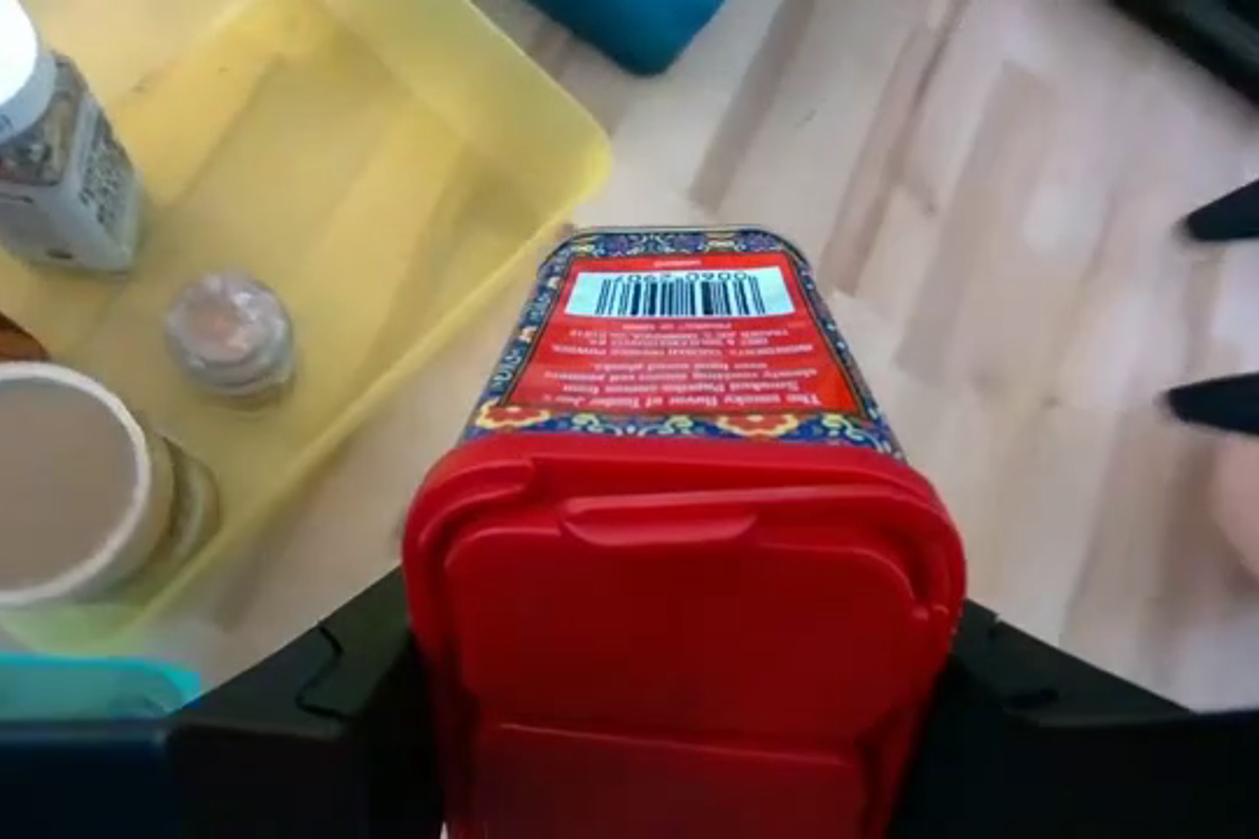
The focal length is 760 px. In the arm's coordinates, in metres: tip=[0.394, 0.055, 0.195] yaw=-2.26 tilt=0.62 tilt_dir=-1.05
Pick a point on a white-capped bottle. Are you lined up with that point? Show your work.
White-capped bottle: at (8, 127)
Going straight down, the gripper lands at: (630, 558)
Offset right in the picture ~ -0.139 m
Offset up in the picture ~ 0.119 m
Picture right, in the arm's axes = (cos(yaw), sin(yaw)) = (cos(-2.26), sin(-2.26)) = (-0.636, -0.772)
Picture up, in the arm's axes = (-sin(yaw), cos(yaw)) = (0.772, -0.636)
Move = offset right * picture right + offset up * picture up = -0.139 * (-0.636, -0.772) + 0.119 * (0.772, -0.636) = (0.180, 0.032) m
Target = tip + move = (0.394, 0.055) + (0.180, 0.032) = (0.574, 0.087) m
Length of the move = sqrt(0.180**2 + 0.032**2) = 0.183 m
Lined up (within 0.02 m)? 0.183 >= 0.02, so no
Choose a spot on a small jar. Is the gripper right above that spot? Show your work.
Small jar: at (231, 339)
Going straight down, the gripper lands at: (630, 558)
Offset right in the picture ~ -0.085 m
Offset up in the picture ~ 0.076 m
Picture right, in the arm's axes = (cos(yaw), sin(yaw)) = (cos(-2.26), sin(-2.26)) = (-0.636, -0.772)
Picture up, in the arm's axes = (-sin(yaw), cos(yaw)) = (0.772, -0.636)
Move = offset right * picture right + offset up * picture up = -0.085 * (-0.636, -0.772) + 0.076 * (0.772, -0.636) = (0.113, 0.017) m
Target = tip + move = (0.394, 0.055) + (0.113, 0.017) = (0.507, 0.072) m
Length of the move = sqrt(0.113**2 + 0.017**2) = 0.114 m
Lined up (within 0.02 m)? 0.114 >= 0.02, so no
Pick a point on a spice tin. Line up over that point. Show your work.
Spice tin: at (684, 397)
Going straight down, the gripper lands at: (630, 558)
Offset right in the picture ~ -0.009 m (measured in the arm's xy plane; from this camera angle, the point appears right of the landing spot)
Offset up in the picture ~ 0.012 m
Picture right, in the arm's axes = (cos(yaw), sin(yaw)) = (cos(-2.26), sin(-2.26)) = (-0.636, -0.772)
Picture up, in the arm's axes = (-sin(yaw), cos(yaw)) = (0.772, -0.636)
Move = offset right * picture right + offset up * picture up = -0.009 * (-0.636, -0.772) + 0.012 * (0.772, -0.636) = (0.015, -0.001) m
Target = tip + move = (0.394, 0.055) + (0.015, -0.001) = (0.409, 0.054) m
Length of the move = sqrt(0.015**2 + (-0.001)**2) = 0.015 m
Already lined up (within 0.02 m)? 0.015 < 0.02, so yes
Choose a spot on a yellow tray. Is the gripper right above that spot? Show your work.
Yellow tray: at (404, 164)
Going straight down, the gripper lands at: (630, 558)
Offset right in the picture ~ -0.031 m
Offset up in the picture ~ 0.183 m
Picture right, in the arm's axes = (cos(yaw), sin(yaw)) = (cos(-2.26), sin(-2.26)) = (-0.636, -0.772)
Picture up, in the arm's axes = (-sin(yaw), cos(yaw)) = (0.772, -0.636)
Move = offset right * picture right + offset up * picture up = -0.031 * (-0.636, -0.772) + 0.183 * (0.772, -0.636) = (0.161, -0.092) m
Target = tip + move = (0.394, 0.055) + (0.161, -0.092) = (0.555, -0.037) m
Length of the move = sqrt(0.161**2 + (-0.092)**2) = 0.185 m
Lined up (within 0.02 m)? 0.185 >= 0.02, so no
